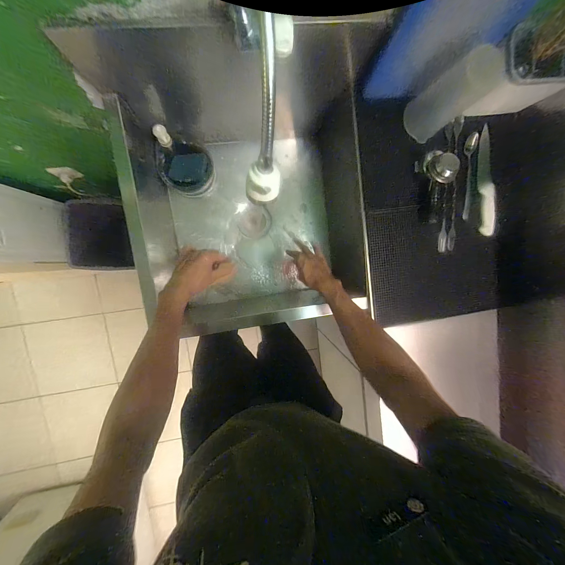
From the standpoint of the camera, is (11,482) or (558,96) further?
(11,482)

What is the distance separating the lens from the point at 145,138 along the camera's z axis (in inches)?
25.46

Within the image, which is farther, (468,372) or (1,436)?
(1,436)

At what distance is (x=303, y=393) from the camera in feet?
1.995

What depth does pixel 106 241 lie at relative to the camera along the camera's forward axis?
107.8 centimetres

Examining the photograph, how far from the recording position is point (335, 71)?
662 mm

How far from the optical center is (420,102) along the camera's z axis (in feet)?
1.833

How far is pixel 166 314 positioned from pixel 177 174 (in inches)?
18.18

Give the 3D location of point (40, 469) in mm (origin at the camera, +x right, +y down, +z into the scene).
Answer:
(-1366, 1059, 1402)

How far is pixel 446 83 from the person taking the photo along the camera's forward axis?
0.521m

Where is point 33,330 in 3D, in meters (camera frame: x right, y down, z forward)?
(-1.379, 0.267, 1.372)

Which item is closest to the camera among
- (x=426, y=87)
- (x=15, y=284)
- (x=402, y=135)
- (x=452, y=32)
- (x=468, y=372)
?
(x=452, y=32)

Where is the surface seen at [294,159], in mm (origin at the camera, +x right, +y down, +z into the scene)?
(40, -409, 825)

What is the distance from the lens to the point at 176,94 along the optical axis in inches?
25.10

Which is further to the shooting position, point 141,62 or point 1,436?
point 1,436

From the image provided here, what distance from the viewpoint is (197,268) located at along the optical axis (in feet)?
1.661

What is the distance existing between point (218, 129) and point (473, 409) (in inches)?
42.60

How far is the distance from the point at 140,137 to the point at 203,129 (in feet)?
0.578

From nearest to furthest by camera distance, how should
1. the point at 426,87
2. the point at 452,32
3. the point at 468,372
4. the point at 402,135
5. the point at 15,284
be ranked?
the point at 452,32
the point at 426,87
the point at 402,135
the point at 468,372
the point at 15,284

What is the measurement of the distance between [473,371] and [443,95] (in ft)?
2.240

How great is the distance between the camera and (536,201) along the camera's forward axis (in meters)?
0.663

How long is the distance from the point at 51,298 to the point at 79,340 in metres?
0.282

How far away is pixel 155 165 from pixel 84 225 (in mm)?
545
